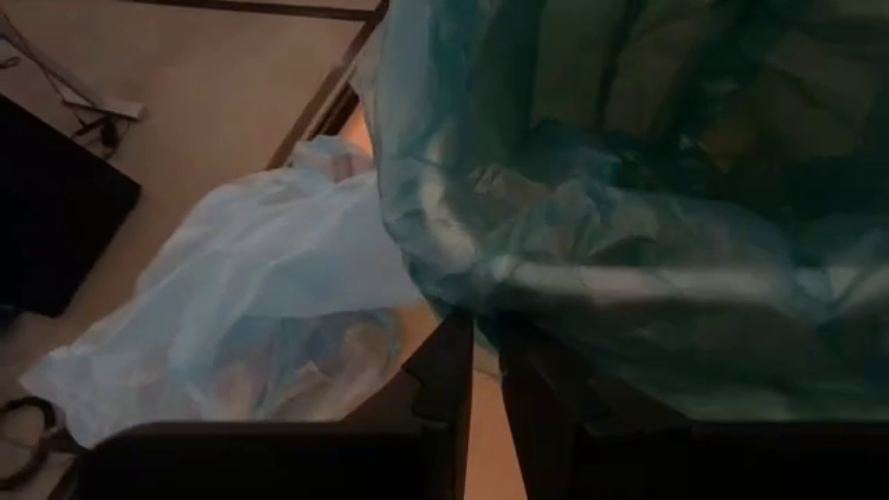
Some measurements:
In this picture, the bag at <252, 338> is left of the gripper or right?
left
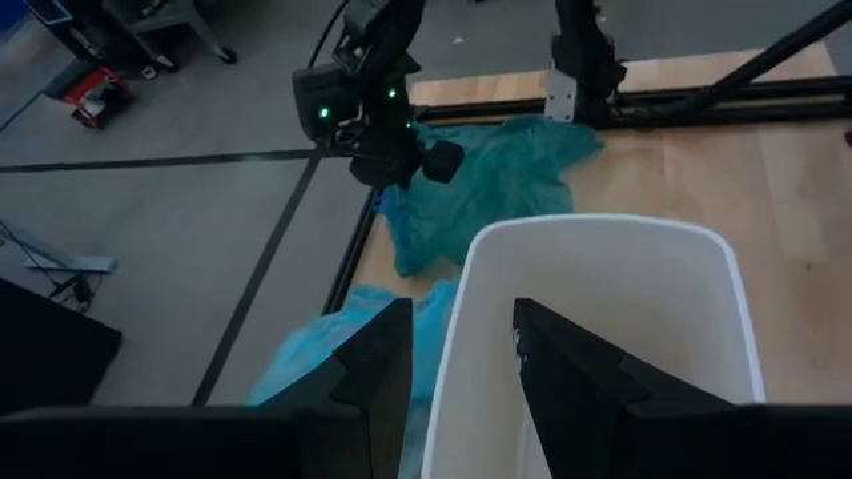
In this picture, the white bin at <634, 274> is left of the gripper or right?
right
